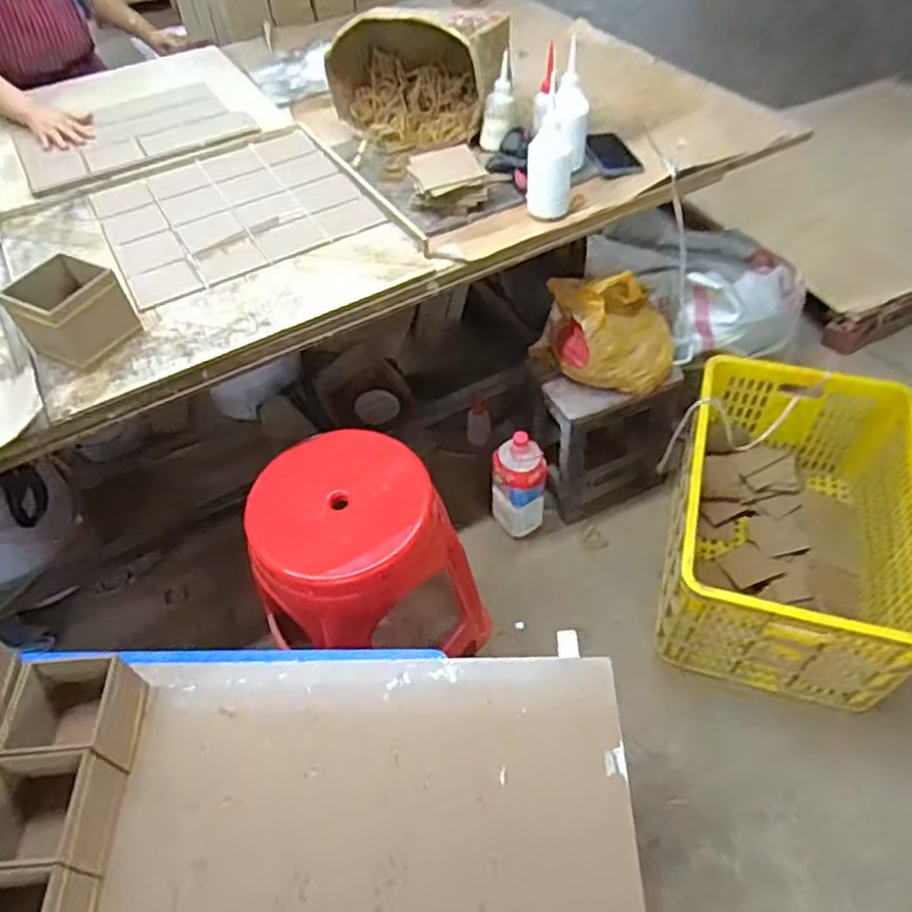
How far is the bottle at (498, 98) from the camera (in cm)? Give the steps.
Edge pixels: (507, 49), (490, 153)
Real span ≈ 19.2 cm
Span in pixels = √((507 − 490)² + (153 − 49)²) = 105 px
Focal length ≈ 670 px
Distance = focal length × real span / span in pixels = 670 × 19.2 / 105 = 122.5 cm
